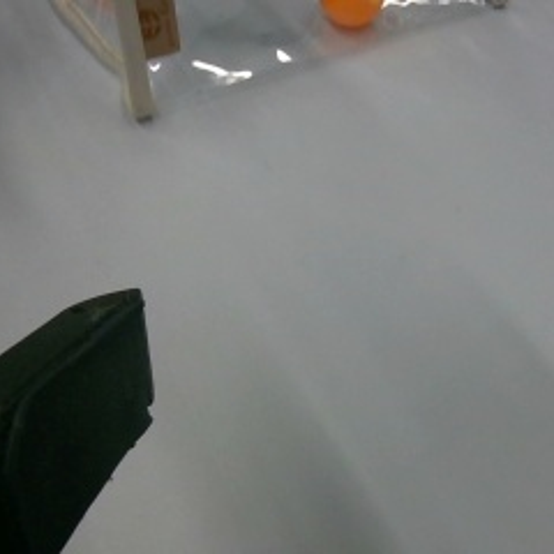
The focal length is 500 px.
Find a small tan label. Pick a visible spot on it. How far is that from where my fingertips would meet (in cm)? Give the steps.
Where the fingertips would meet: at (389, 305), depth ≈ 11.2 cm
Small tan label: at (162, 28), depth ≈ 21.8 cm
Forward = object depth − fingertip depth = 21.8 − 11.2 = 10.6 cm
Right of the fingertips ≈ -9.1 cm
Down from the fingertips ≈ -11.4 cm
Distance = √(forward² + right² + down²) = √(10.6² + (-9.1)² + (-11.4)²) = 18.0 cm
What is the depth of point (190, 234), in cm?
21.4
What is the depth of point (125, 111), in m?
0.250
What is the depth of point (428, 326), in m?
0.200
